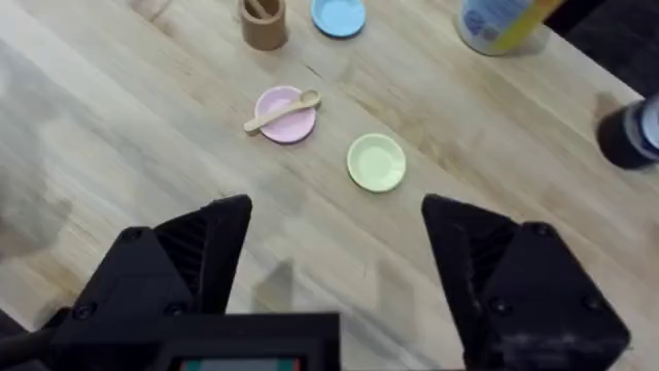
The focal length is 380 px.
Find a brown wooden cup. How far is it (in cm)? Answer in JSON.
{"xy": [264, 24], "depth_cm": 46.9}
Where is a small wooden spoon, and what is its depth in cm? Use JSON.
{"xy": [278, 111], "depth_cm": 48.6}
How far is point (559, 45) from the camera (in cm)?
59.8
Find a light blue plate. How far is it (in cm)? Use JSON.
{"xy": [338, 15], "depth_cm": 54.7}
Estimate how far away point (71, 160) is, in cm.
45.1
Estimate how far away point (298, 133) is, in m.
0.49
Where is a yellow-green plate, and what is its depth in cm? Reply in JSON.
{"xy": [376, 163], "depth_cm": 50.1}
